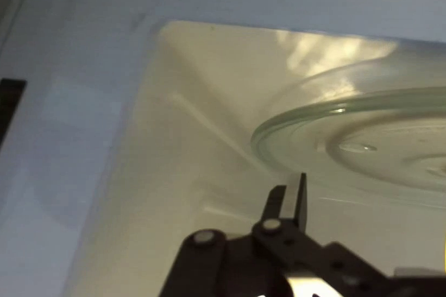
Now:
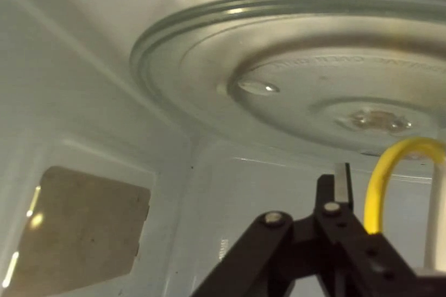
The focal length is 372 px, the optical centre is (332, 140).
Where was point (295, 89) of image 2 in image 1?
[391, 148]
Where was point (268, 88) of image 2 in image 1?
[366, 148]
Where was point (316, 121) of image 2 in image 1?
[407, 170]
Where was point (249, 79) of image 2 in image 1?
[349, 142]
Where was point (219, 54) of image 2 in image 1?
[325, 126]
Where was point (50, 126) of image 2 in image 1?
[198, 200]
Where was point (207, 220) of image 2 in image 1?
hidden
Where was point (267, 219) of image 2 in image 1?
on the gripper
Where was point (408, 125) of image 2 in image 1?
out of view
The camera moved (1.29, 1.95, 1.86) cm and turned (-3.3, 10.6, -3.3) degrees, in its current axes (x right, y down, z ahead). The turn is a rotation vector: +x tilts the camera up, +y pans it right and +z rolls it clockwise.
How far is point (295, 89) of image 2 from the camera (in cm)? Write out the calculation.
Match in image 1: (391, 148)
Lens distortion: small
Corrected for the turn = (391, 148) rotated by (3.3, -10.6, 3.3) degrees = (322, 128)
Shift in y = 128 - 89 = 39 px
Pixels from centre = 128 - 140 = -12 px
Depth = (focal length * move down - pixels from centre * move ahead) / shift = (372 * 1.95 - (-12) * 1.86) / 39 = (725.4 - (-22.32)) / 39 = 747.72 / 39 = 19.2 cm
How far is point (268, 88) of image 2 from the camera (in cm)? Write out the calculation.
Match in image 1: (366, 148)
Lens distortion: small
Corrected for the turn = (366, 148) rotated by (3.3, -10.6, 3.3) degrees = (297, 126)
Shift in y = 126 - 88 = 38 px
Pixels from centre = 126 - 140 = -14 px
Depth = (focal length * move down - pixels from centre * move ahead) / shift = (372 * 1.95 - (-14) * 1.86) / 38 = (725.4 - (-26.04)) / 38 = 751.44 / 38 = 19.8 cm
